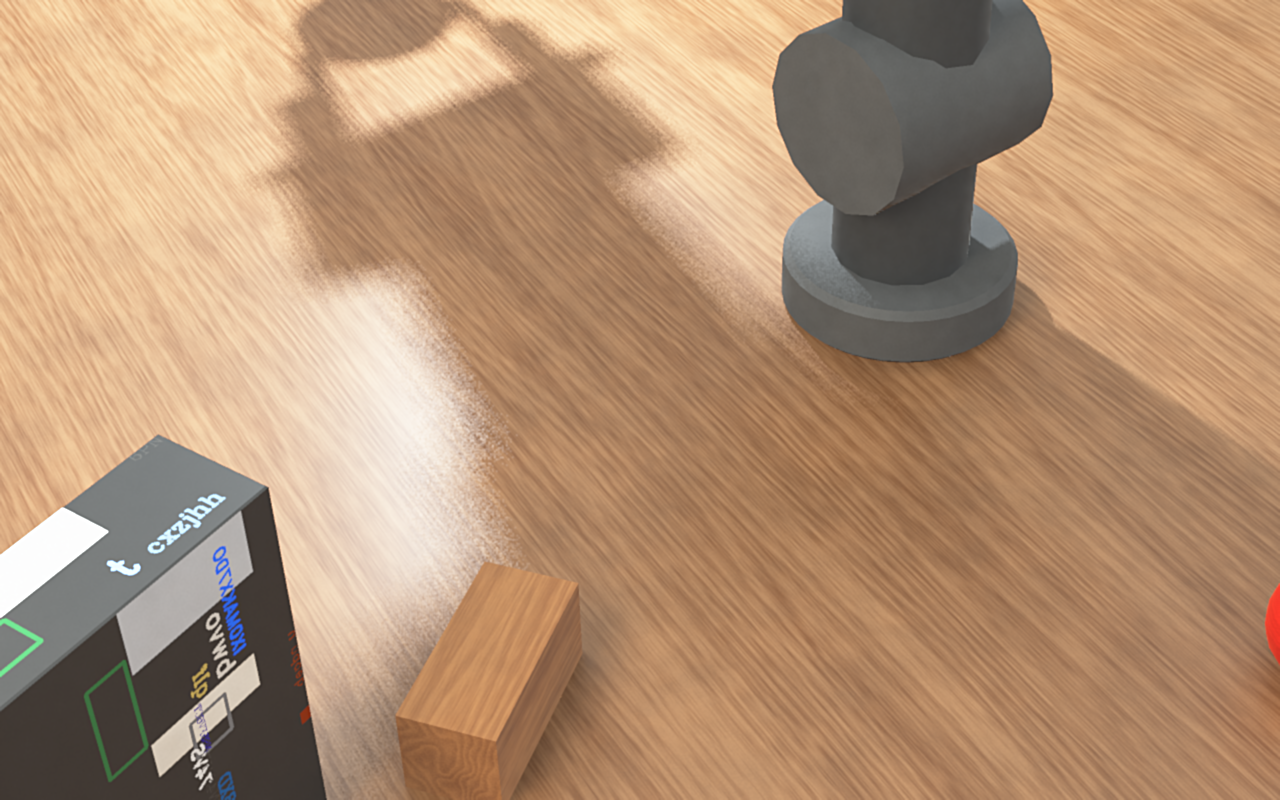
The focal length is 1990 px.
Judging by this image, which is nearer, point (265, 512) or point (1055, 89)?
point (265, 512)

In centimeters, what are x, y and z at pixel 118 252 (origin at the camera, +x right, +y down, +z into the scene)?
(-31.1, -8.8, 118.6)

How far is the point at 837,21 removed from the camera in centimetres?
102.4

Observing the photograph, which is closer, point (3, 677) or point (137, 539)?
point (3, 677)

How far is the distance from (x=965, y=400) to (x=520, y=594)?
0.298 m

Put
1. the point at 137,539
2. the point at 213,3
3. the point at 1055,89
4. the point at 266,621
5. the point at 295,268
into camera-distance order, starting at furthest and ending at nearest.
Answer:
1. the point at 213,3
2. the point at 1055,89
3. the point at 295,268
4. the point at 266,621
5. the point at 137,539

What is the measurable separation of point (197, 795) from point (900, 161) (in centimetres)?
46.8

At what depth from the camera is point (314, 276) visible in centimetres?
116.3

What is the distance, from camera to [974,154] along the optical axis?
3.396ft

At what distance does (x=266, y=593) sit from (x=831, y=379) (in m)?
0.419

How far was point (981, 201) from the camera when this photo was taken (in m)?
1.209

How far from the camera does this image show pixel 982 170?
4.054 feet

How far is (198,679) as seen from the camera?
73.2 cm

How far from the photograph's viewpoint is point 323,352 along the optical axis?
110.7 cm

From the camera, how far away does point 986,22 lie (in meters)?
1.006

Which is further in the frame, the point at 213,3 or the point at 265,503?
the point at 213,3

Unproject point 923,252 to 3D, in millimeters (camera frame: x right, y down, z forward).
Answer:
(153, -80, 1072)

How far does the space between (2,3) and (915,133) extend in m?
0.757

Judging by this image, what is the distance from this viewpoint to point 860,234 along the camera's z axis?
1076mm

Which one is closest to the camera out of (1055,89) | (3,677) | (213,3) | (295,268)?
(3,677)

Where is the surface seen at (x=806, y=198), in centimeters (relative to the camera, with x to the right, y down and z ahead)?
(10.2, -12.3, 121.6)

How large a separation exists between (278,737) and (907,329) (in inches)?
17.16

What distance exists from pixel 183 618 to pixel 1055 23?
0.873m
